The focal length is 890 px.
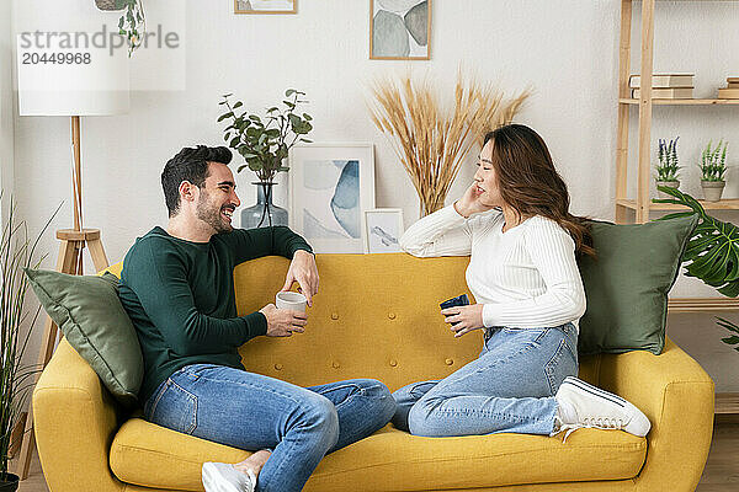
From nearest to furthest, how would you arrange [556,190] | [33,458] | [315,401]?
1. [315,401]
2. [556,190]
3. [33,458]

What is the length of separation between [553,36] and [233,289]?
1825 mm

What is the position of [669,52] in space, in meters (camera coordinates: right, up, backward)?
(1.29, 0.83, -3.82)

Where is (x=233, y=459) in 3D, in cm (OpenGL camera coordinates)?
(-36, -56, -234)

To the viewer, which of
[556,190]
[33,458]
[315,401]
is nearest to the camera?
[315,401]

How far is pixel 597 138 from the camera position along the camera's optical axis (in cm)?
386

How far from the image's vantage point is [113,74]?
3248 millimetres

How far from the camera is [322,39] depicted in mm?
3699

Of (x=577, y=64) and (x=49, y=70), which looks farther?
(x=577, y=64)

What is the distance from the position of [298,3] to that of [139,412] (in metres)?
1.87

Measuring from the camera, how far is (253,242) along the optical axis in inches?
117

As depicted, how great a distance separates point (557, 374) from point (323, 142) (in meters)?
1.56

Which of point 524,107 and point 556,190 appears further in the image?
point 524,107

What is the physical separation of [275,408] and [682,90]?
7.28 feet

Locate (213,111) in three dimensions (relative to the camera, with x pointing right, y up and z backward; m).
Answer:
(-0.65, 0.56, -3.69)

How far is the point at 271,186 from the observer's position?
139 inches

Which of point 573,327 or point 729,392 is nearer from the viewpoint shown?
point 573,327

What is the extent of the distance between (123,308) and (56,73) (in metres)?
1.03

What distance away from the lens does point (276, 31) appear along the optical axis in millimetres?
3678

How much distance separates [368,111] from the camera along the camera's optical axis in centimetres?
375

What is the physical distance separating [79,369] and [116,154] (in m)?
1.47

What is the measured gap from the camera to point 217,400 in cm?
243

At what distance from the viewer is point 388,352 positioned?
3.01 metres
